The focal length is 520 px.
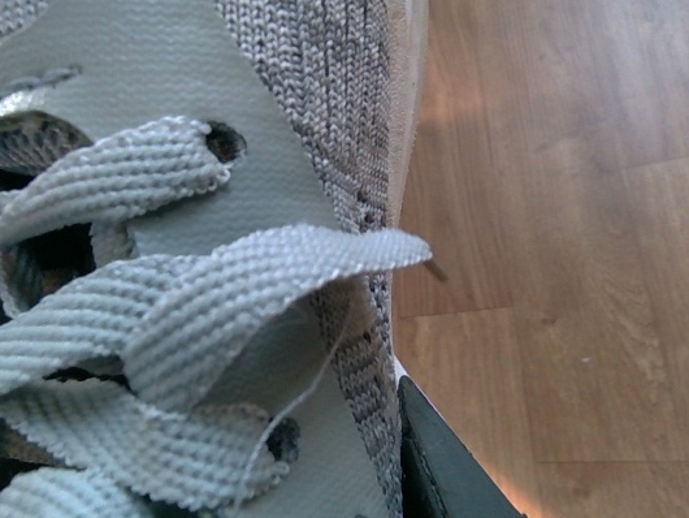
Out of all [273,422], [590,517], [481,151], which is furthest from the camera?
[481,151]

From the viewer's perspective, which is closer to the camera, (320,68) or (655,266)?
(320,68)

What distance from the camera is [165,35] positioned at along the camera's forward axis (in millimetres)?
66

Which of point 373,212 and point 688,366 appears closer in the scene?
point 373,212

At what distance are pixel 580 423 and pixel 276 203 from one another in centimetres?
45.4

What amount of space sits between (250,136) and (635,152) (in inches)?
20.10

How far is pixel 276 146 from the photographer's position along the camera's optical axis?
6.7 centimetres

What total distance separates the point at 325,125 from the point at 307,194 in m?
0.011

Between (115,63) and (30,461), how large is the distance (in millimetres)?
51

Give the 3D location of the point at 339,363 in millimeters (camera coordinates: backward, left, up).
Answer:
(-68, 1, -14)

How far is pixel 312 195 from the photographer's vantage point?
7.0cm

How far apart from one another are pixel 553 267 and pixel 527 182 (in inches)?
3.52

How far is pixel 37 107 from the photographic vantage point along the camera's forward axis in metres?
0.065

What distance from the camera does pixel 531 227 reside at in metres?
0.498

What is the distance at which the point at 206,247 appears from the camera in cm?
6.3

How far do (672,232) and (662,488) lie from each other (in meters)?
0.215

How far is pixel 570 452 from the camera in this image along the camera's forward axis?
1.433ft

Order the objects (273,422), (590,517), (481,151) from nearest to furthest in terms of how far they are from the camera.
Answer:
1. (273,422)
2. (590,517)
3. (481,151)

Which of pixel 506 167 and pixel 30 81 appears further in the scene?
pixel 506 167

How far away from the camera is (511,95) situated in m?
0.546

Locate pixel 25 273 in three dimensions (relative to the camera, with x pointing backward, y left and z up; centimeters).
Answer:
(-6.8, 4.2, -0.2)

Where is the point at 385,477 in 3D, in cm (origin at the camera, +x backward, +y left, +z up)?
(-7.0, -0.6, -3.0)

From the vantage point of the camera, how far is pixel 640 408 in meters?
0.429
